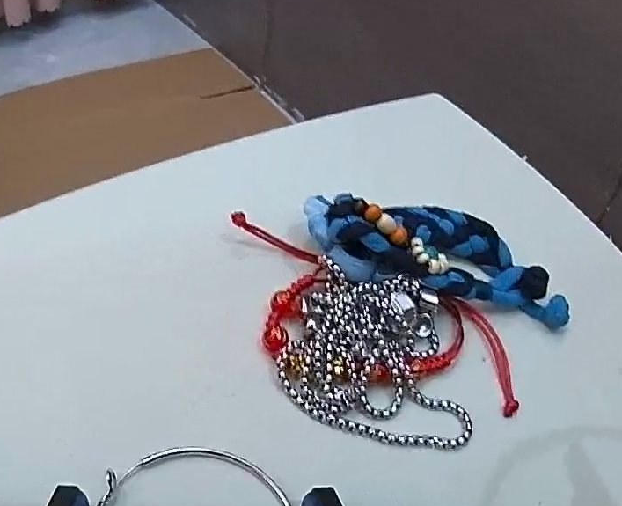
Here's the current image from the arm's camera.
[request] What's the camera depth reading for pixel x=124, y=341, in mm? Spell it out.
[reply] one hundred forty-three millimetres
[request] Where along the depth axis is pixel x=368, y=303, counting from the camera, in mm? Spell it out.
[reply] one hundred fifty-two millimetres
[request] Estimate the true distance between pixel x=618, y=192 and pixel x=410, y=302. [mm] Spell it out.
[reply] five hundred one millimetres
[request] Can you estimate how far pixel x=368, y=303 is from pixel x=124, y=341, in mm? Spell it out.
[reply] sixty-nine millimetres
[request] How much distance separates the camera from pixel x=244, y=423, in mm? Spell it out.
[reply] one hundred thirty-three millimetres
